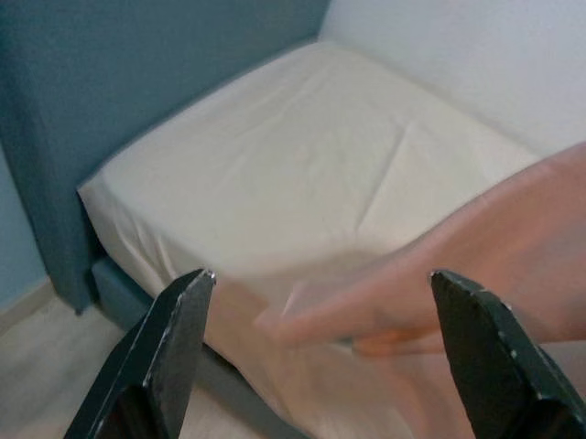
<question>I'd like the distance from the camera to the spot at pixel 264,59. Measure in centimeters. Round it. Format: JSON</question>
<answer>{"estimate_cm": 82}</answer>
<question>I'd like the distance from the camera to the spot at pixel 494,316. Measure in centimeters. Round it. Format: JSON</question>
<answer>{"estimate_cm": 8}</answer>
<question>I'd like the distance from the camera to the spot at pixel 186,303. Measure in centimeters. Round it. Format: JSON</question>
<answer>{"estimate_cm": 9}</answer>
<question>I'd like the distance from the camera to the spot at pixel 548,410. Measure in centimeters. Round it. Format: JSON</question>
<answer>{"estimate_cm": 7}</answer>
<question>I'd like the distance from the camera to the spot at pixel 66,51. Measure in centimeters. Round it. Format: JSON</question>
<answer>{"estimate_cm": 42}</answer>
